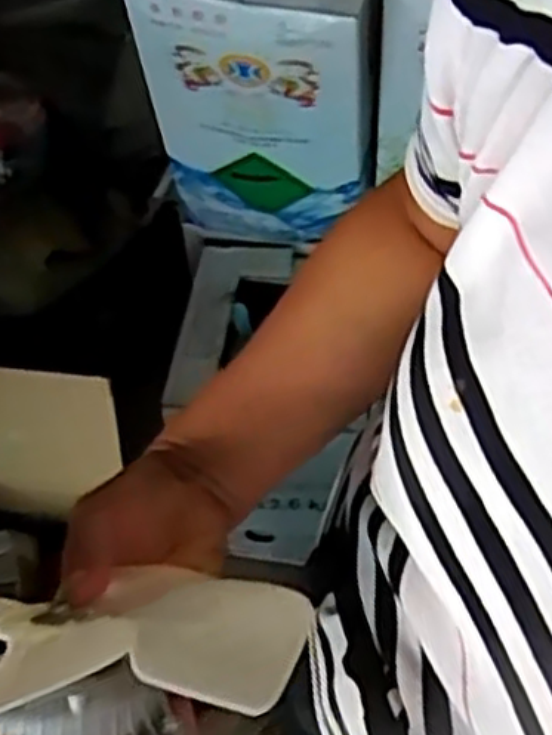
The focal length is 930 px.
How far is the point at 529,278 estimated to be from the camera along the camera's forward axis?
26.5cm

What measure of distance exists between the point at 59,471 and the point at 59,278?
44.9 centimetres

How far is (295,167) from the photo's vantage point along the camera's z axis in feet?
3.622

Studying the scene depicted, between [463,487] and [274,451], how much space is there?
207 mm

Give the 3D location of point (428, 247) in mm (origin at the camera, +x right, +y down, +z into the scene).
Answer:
(78, -61, 465)

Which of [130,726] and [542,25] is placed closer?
[542,25]

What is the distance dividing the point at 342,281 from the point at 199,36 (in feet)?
1.815

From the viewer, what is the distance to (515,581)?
11.22 inches

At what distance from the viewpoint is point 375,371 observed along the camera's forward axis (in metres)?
0.491

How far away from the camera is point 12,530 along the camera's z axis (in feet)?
3.635

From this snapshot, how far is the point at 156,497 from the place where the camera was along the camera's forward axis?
1.537 ft

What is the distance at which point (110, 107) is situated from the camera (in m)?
1.461

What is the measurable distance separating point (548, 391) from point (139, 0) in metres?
0.786

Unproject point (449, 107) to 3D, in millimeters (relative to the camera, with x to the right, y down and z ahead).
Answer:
(58, -87, 299)

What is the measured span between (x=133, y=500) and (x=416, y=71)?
2.282 ft

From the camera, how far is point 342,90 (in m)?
0.970

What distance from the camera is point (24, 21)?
1535 millimetres

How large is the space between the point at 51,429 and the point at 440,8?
29.75 inches

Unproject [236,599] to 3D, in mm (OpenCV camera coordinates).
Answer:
(-14, 90, 384)
